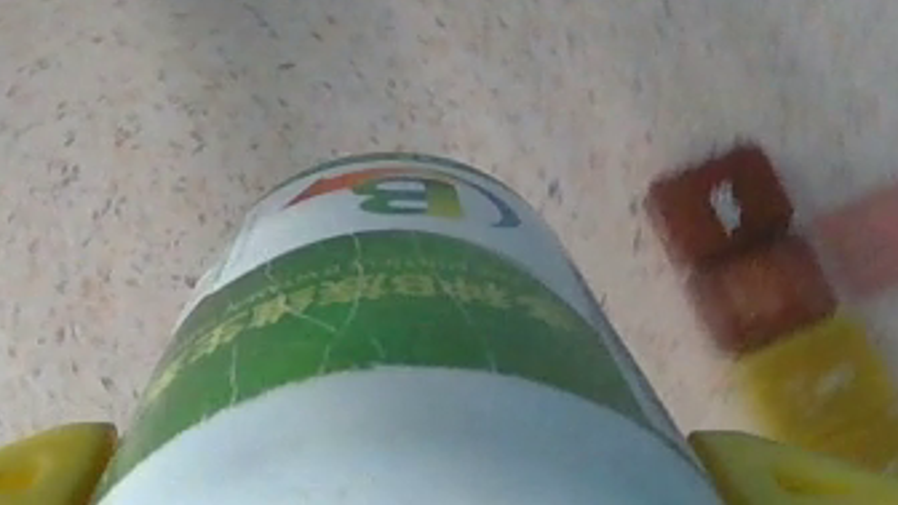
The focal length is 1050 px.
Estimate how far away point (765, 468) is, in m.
0.080
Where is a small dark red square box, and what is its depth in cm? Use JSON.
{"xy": [725, 207], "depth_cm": 31.4}
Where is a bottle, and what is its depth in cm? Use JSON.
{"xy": [404, 495], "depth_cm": 5.5}
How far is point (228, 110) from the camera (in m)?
0.348
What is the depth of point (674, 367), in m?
0.324
